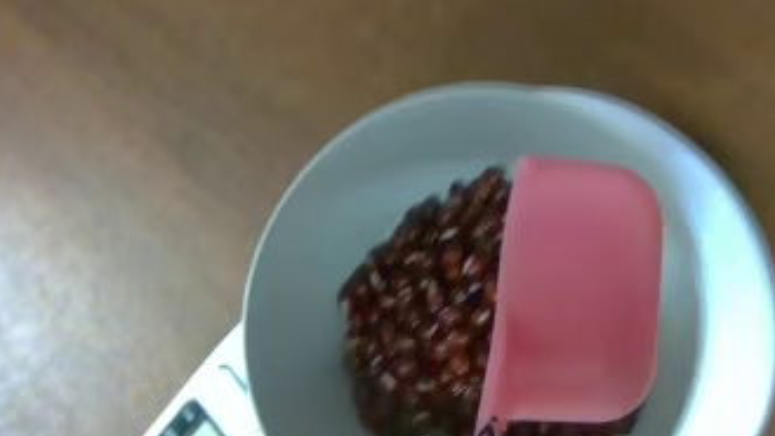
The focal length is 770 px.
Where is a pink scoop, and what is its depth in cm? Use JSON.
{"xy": [571, 366], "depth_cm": 10.3}
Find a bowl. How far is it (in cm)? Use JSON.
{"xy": [462, 128], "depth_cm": 22.1}
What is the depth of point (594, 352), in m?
0.104
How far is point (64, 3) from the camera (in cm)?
36.7
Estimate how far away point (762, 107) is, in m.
0.275
